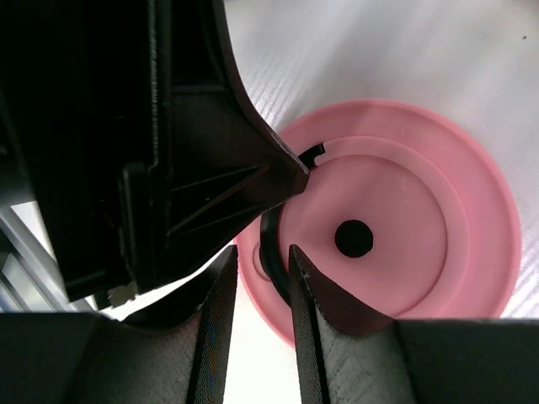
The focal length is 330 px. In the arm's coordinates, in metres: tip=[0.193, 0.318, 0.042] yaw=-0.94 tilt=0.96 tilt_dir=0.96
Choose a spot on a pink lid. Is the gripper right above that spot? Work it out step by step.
Pink lid: pixel (399, 170)
Spot straight below the gripper: (261, 249)
Offset right in the picture: about 0.057 m
Offset up in the picture: about 0.035 m
Picture right, in the arm's axes = (cos(yaw), sin(yaw)) = (cos(-0.94), sin(-0.94)) = (0.590, -0.808)
Picture up, in the arm's axes = (-sin(yaw), cos(yaw)) = (0.808, 0.590)
Move = offset right * picture right + offset up * picture up = 0.057 * (0.590, -0.808) + 0.035 * (0.808, 0.590) = (0.062, -0.025) m
Target = tip + move = (0.193, 0.318) + (0.062, -0.025) = (0.255, 0.293) m
Distance to move = sqrt(0.062^2 + (-0.025)^2) = 0.067 m
Lined up (within 0.02 m)? 0.067 >= 0.02, so no
